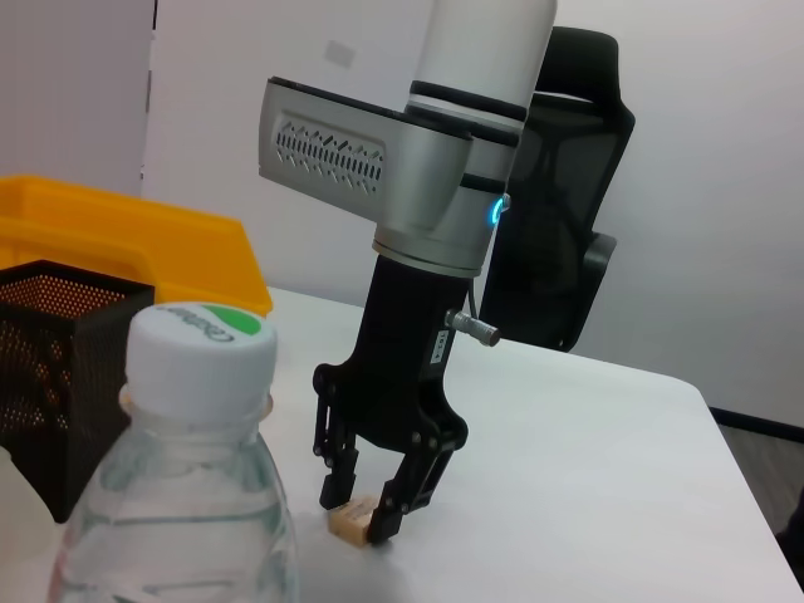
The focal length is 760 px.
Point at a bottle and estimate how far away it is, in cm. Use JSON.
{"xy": [180, 518], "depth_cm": 16.7}
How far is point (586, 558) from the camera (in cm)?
43.7
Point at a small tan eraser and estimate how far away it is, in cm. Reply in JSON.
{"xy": [349, 520], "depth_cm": 40.8}
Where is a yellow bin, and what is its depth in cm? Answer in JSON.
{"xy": [194, 256], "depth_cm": 58.0}
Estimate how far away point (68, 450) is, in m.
0.374
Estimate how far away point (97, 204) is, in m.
0.588
